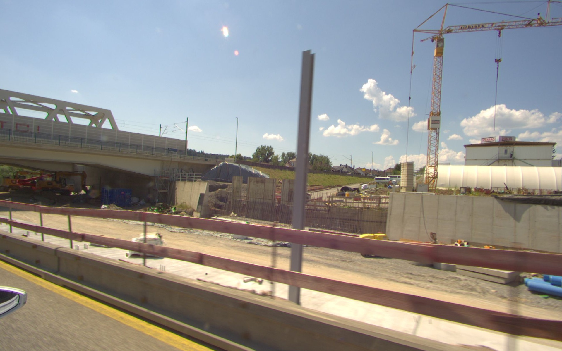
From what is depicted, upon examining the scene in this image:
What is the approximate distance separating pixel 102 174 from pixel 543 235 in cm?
6540

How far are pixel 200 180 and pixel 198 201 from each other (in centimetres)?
778

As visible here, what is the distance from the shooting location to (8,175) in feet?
176

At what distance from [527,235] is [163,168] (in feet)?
151

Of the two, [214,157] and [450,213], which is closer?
[450,213]

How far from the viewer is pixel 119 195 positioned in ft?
137

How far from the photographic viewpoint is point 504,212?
21612 millimetres

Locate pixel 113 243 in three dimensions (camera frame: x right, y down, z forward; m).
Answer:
(-7.32, 2.64, 12.52)

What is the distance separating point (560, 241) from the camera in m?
19.7

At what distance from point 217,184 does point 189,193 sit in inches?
228

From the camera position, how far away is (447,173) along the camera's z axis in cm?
5148

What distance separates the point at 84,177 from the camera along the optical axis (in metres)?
54.3

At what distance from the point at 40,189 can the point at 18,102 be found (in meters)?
16.1

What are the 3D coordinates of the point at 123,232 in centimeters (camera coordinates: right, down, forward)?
(-1162, 364, 2114)

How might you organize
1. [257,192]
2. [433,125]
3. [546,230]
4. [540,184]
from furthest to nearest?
1. [540,184]
2. [433,125]
3. [257,192]
4. [546,230]

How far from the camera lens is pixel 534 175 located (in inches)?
1775

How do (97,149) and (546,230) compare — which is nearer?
(546,230)

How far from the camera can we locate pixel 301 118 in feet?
21.8

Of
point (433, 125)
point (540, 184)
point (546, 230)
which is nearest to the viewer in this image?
point (546, 230)

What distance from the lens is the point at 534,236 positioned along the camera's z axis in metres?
20.4

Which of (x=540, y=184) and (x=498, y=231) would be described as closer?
(x=498, y=231)

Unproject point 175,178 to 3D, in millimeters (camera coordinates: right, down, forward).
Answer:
(-17172, -375, 46551)

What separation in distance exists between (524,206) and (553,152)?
5108cm
